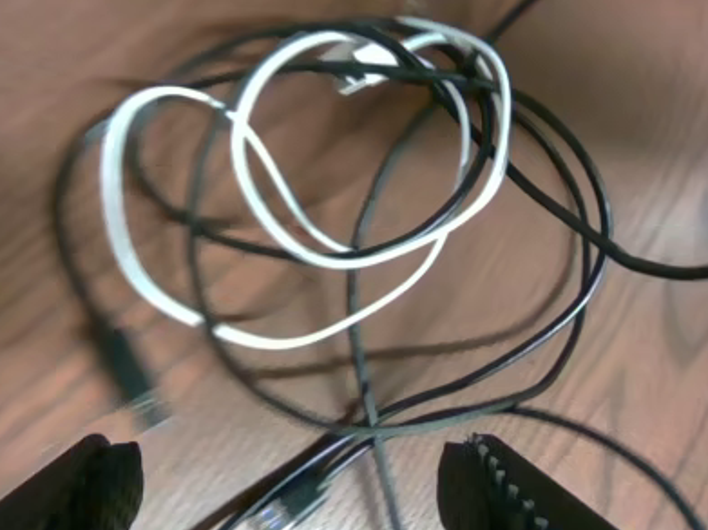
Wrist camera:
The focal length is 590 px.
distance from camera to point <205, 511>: 0.229 meters
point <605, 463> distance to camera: 0.326 meters
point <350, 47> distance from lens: 0.298 meters
